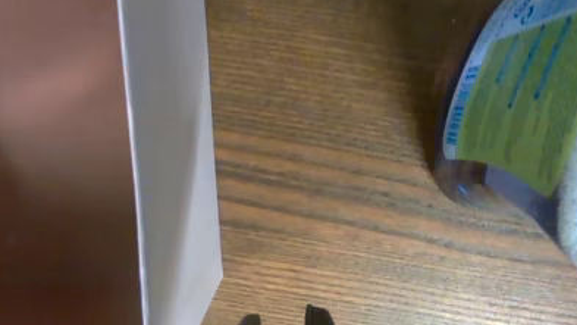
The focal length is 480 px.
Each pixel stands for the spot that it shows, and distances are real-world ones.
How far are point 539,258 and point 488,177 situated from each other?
0.08m

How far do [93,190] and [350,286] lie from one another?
0.362 ft

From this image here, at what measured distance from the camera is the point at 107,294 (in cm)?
18.9

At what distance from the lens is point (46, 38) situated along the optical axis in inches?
7.18

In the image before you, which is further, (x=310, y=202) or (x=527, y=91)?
(x=310, y=202)

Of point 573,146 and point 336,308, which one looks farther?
point 336,308

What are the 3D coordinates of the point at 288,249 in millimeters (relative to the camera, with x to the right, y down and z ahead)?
(0, 35, 191)

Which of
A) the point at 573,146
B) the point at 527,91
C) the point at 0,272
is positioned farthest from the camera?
the point at 0,272

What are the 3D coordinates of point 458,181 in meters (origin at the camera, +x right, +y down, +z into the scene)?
(0.057, 0.006, 0.162)

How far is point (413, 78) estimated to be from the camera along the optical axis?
18.2cm

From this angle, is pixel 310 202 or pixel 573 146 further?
pixel 310 202

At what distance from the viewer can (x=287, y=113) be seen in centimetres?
18.5

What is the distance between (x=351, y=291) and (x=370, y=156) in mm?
55

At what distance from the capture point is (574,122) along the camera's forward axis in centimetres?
9.2

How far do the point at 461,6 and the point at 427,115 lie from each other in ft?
0.14

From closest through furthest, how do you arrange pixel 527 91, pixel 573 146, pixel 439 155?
pixel 573 146 → pixel 527 91 → pixel 439 155

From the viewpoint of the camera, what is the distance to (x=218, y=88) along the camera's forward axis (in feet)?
0.60

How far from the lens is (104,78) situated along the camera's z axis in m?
0.18

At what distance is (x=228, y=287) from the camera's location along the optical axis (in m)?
0.19

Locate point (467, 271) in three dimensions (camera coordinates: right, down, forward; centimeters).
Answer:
(7.0, 4.3, 19.0)

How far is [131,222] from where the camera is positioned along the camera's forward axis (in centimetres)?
18.9

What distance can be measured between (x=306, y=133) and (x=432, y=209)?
0.06 metres

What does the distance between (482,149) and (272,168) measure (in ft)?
0.26
